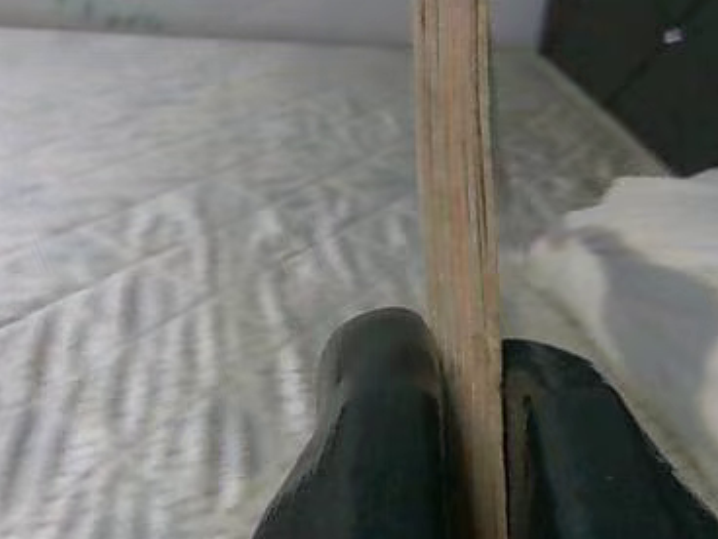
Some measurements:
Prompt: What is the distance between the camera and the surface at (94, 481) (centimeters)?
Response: 57.0 cm.

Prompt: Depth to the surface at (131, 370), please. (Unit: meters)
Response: Somewhere near 0.675 m.

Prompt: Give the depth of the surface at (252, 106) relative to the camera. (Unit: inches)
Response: Close to 46.4 in.

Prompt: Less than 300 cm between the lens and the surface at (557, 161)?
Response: yes

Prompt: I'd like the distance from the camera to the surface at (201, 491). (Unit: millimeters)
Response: About 570 mm.

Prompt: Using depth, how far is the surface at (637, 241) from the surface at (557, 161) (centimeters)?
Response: Best guess: 43.3 cm.

